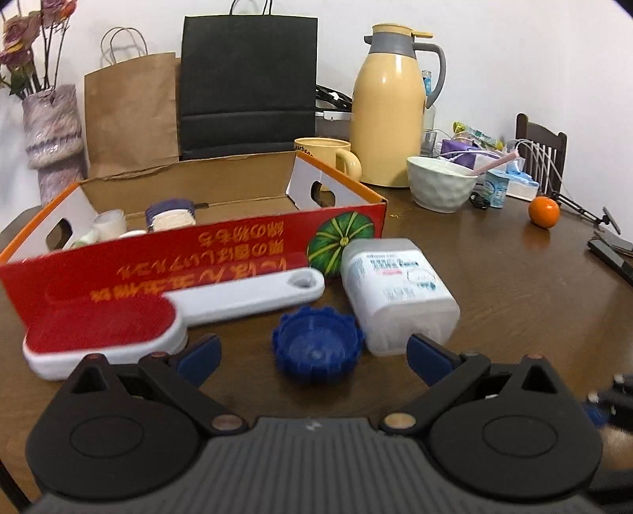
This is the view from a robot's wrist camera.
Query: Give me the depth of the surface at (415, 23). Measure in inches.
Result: 22 in or so.
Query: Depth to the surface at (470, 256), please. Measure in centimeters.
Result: The depth is 31 cm.
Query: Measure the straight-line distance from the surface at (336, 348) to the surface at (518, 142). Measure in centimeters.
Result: Straight line: 100 cm.
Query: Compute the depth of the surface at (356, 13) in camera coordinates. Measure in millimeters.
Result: Around 510 mm.
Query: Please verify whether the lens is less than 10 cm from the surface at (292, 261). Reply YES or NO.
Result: NO
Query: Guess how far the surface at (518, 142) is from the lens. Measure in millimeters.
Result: It's 757 mm away.
